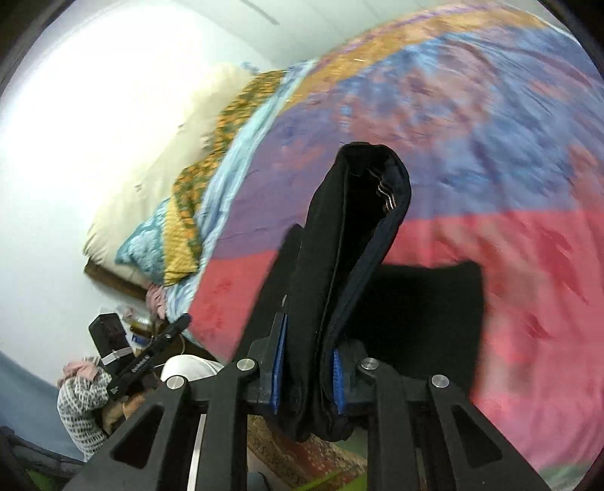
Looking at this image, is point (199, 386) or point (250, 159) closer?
point (199, 386)

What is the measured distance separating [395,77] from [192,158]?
1076mm

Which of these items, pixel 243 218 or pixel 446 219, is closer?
pixel 446 219

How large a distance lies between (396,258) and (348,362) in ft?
0.64

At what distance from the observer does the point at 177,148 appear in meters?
1.02

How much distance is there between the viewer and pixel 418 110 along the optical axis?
312 millimetres

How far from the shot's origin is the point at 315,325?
0.09m

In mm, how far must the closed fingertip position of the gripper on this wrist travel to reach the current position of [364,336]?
104

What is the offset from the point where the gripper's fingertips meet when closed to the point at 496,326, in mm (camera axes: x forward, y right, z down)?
(8, 157, 19)

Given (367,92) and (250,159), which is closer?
(367,92)

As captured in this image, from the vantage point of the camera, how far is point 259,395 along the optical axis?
6.6 centimetres

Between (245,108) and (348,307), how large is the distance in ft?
4.36

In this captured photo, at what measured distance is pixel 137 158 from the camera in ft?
2.96

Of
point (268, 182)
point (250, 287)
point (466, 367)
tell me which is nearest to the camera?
point (466, 367)

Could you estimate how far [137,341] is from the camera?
1.02m

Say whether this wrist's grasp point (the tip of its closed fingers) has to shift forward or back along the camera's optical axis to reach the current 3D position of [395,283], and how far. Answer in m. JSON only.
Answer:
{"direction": "forward", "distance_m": 0.092}

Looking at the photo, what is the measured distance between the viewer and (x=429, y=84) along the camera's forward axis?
0.31 meters

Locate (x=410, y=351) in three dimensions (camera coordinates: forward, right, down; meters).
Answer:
(0.175, 0.092, 0.080)

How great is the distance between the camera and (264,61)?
165.4cm

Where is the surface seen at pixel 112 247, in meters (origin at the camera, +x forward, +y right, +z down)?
(0.859, -0.963, -0.060)

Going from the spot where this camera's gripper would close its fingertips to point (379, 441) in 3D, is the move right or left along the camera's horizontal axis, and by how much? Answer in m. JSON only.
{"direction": "right", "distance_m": 0.018}

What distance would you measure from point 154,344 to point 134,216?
99.7cm

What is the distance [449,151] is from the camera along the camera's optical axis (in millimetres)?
246

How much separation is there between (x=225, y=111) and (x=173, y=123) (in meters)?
0.32

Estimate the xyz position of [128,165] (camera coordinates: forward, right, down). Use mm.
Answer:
(878, -931, -493)

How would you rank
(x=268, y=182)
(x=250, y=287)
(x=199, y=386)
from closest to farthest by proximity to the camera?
(x=199, y=386), (x=250, y=287), (x=268, y=182)

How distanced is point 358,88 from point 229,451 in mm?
710
